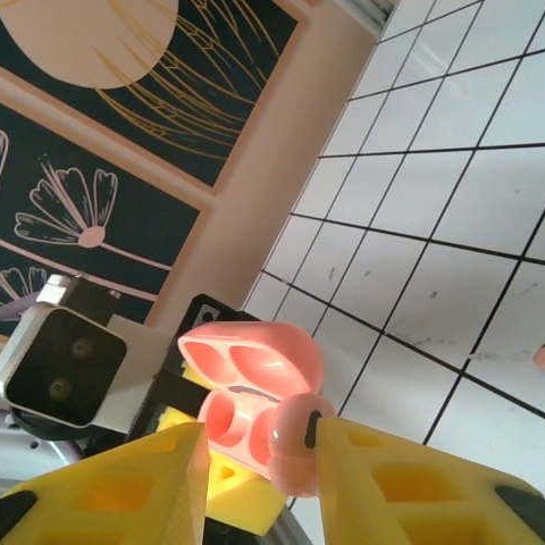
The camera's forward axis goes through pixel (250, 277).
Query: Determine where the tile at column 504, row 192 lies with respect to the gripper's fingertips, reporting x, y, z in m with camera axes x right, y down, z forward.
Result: (0.217, -0.108, 0.291)
